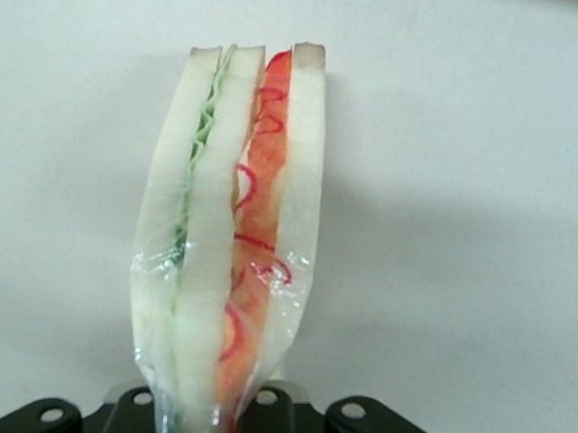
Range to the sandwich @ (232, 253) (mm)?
approximately 118 millimeters
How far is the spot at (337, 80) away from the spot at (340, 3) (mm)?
approximately 30 millimeters
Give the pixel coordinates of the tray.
I can't spot any tray.
